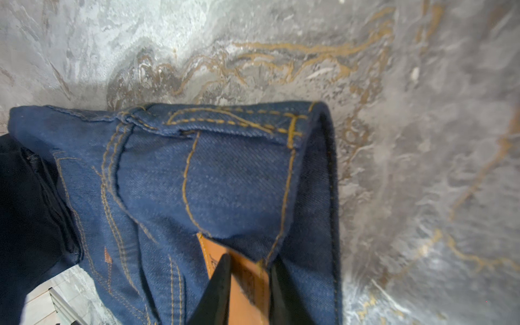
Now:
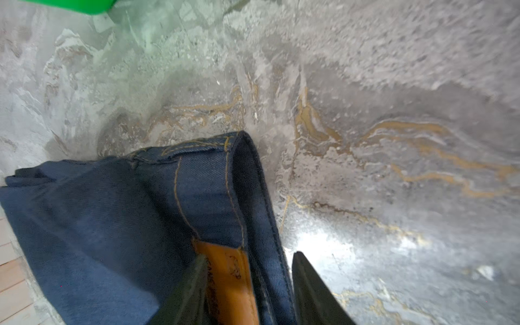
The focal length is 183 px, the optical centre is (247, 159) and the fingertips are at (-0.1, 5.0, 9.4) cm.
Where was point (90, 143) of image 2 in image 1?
[99, 87]
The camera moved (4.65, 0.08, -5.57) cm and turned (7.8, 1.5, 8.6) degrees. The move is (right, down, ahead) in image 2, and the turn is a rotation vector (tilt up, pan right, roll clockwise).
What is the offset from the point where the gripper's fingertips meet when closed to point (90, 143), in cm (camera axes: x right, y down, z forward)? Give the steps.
In image 1: (99, 87)
Lens distortion: small
Without the rotation = (99, 87) rotated by (-7.8, -1.5, -8.6) degrees = (89, 136)
Parallax in y = 136 - 143 = -7 px, too small to triangulate
Depth: about 22.4 cm
Right of the camera: about -19.2 cm
Down from the camera: about -1.8 cm
Offset = (right, down, depth) - fingertips = (-19.2, -1.8, 22.4) - (-0.1, 5.0, 9.4) = (-19.1, -6.8, 13.0) cm
Is that point where the fingertips would close? no
